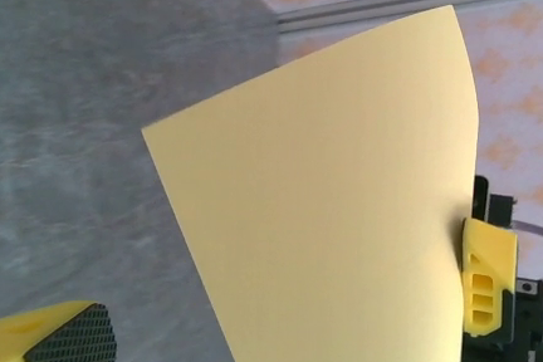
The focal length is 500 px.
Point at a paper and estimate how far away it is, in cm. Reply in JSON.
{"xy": [318, 182], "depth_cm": 24.5}
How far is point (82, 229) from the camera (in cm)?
37.4
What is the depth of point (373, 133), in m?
0.252
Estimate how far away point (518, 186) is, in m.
0.763
